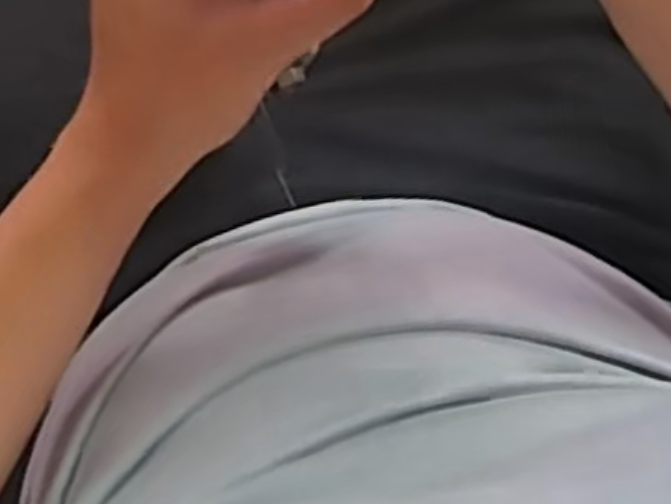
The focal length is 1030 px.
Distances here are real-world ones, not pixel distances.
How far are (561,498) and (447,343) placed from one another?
9.4 cm

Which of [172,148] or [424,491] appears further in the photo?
[172,148]

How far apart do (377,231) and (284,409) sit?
9.2 centimetres

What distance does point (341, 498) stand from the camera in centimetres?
29.7

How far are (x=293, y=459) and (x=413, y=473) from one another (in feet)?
0.145

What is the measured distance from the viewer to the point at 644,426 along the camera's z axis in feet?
0.960

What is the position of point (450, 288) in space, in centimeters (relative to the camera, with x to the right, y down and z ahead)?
(4.1, 1.3, 37.0)

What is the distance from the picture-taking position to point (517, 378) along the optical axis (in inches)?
13.36

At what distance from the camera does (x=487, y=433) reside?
310 millimetres

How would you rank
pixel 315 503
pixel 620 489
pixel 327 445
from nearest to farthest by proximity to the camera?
pixel 620 489 → pixel 315 503 → pixel 327 445

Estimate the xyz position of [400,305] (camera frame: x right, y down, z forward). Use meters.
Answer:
(0.023, 0.019, 0.366)

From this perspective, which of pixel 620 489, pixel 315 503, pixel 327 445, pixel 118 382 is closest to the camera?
pixel 620 489

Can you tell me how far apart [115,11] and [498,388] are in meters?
0.169

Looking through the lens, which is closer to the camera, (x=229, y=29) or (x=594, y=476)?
(x=594, y=476)

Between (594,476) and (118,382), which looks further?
(118,382)

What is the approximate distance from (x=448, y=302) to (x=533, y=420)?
0.065 meters

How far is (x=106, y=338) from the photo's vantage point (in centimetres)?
41.2

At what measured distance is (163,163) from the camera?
1.068 feet

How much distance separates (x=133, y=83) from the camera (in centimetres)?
31.2

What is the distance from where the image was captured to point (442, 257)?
387 mm

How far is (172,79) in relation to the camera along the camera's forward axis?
1.010 feet

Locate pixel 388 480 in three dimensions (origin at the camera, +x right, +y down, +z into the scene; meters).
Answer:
(0.015, 0.066, 0.301)
